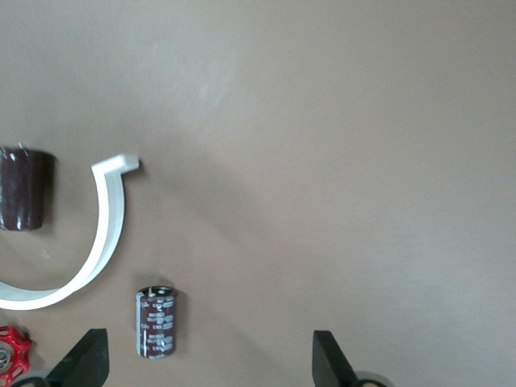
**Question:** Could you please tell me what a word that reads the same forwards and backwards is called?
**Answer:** A palindrome.

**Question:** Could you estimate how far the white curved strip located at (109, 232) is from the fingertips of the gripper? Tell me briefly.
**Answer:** 5.1 inches.

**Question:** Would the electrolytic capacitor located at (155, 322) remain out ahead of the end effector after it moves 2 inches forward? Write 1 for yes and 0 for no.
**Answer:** 1

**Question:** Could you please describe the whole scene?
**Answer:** A few small items rest on a plain, greyish-brown surface, mostly toward the left, while the right side is largely bare. There is a white curved piece, a dark cylinder with pale printing, another dark brown cylindrical object and a red, wheel-like part at the left edge. Two black gripper fingers reach in from the bottom.

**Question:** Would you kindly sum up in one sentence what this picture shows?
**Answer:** The picture shows a robot gripper's black fingers over a plain brownish surface with a few small parts on it, including a white curved piece and dark cylinders.

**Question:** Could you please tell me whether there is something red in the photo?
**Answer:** Yes, there is.

